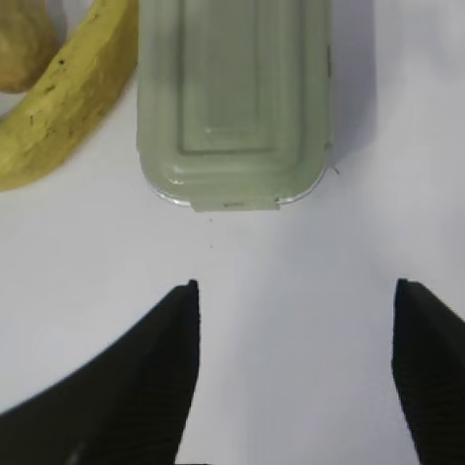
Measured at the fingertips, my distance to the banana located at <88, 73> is 233 millimeters.
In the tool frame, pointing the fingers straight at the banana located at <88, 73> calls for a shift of 118 millimeters to the left and 32 millimeters up.
